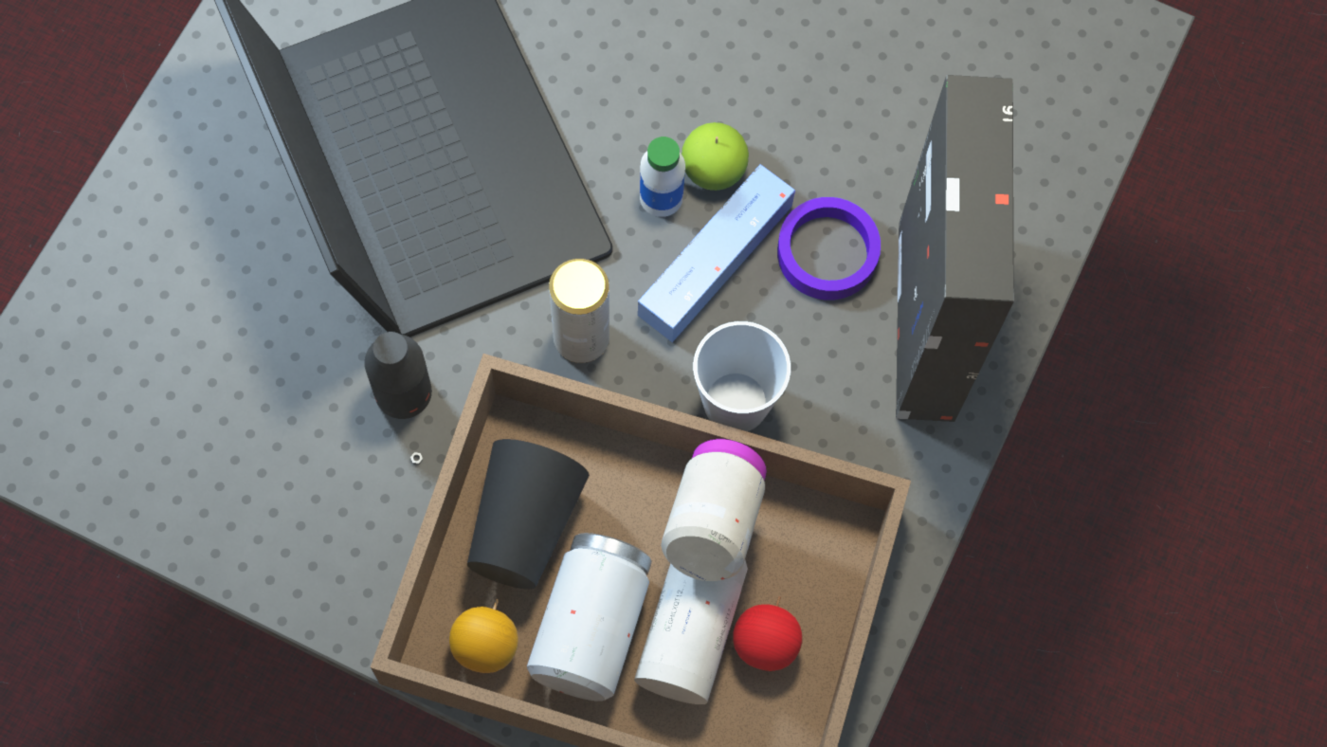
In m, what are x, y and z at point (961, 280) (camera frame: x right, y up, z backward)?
(0.238, 0.074, -1.635)

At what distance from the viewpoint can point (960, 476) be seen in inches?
74.78

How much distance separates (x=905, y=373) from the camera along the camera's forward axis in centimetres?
186.0

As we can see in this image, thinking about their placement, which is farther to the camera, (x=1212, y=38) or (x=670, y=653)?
(x=1212, y=38)

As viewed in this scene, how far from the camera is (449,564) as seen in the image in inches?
73.14

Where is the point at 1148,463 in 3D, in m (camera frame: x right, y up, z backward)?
(0.645, -0.119, -2.729)

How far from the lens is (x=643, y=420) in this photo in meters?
1.85

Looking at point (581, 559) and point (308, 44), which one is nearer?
point (581, 559)

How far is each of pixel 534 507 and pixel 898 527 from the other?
13.44 inches

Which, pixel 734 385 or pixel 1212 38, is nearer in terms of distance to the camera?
pixel 734 385

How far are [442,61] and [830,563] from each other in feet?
2.05

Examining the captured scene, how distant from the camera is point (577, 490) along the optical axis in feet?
5.98

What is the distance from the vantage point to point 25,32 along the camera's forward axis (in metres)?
2.91

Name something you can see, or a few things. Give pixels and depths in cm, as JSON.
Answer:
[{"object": "laptop", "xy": [422, 158], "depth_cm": 198.2}]

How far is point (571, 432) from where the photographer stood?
1902 millimetres

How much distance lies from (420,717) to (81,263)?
34.42 inches

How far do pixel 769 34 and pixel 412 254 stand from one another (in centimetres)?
42.4

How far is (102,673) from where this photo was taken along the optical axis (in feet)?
8.54
